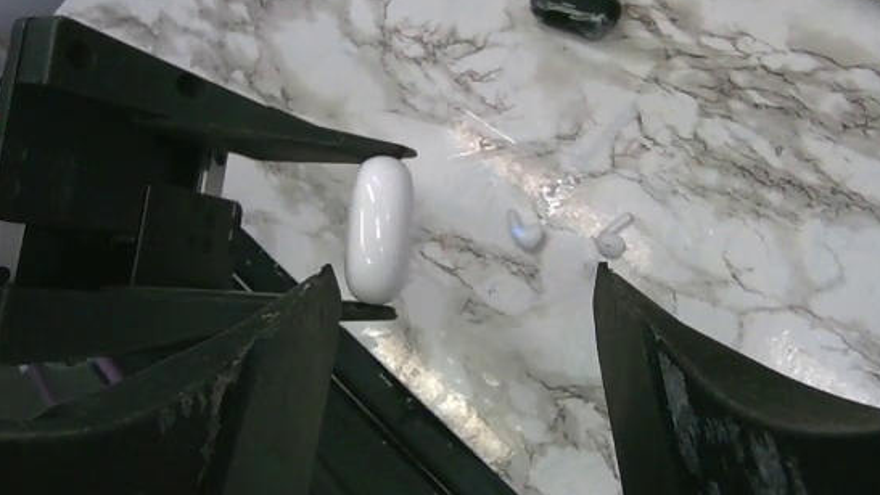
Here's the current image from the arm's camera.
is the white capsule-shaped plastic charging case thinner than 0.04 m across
Yes.
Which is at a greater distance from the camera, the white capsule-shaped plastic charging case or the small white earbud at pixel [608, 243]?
The small white earbud.
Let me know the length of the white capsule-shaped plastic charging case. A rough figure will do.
0.05 m.
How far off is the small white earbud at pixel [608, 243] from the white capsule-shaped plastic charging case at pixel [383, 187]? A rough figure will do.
0.22 m.
